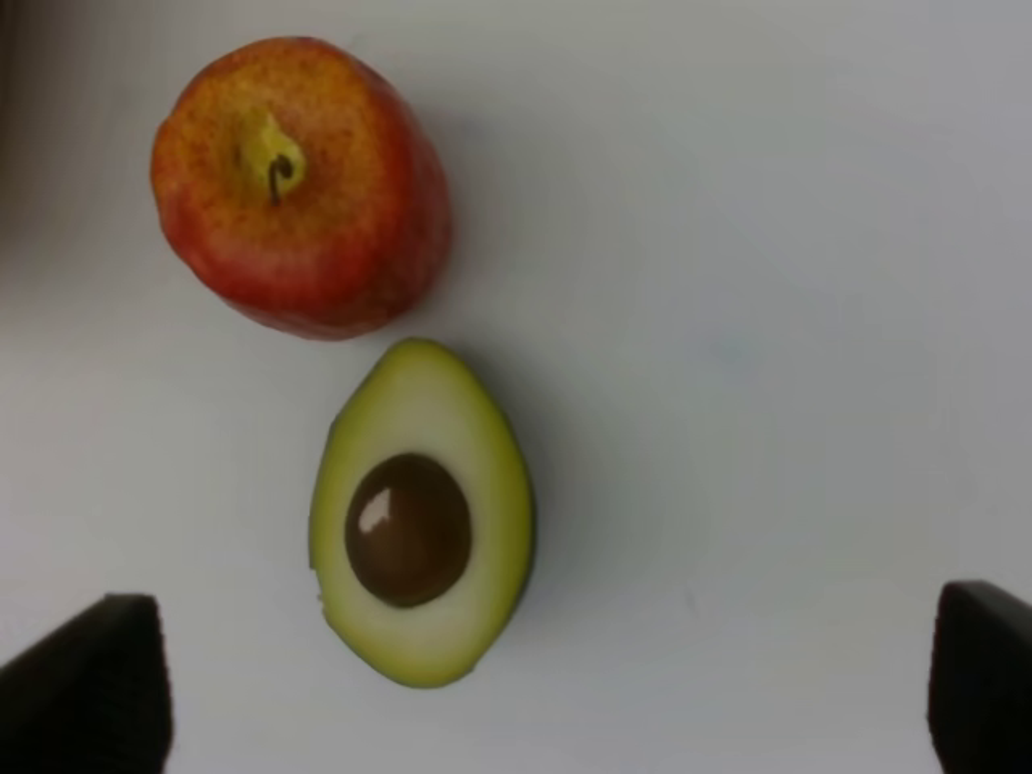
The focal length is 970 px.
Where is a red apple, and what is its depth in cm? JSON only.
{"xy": [302, 184], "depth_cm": 24.7}
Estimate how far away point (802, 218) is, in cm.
30.4
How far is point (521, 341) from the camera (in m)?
0.307
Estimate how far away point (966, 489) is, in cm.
29.0
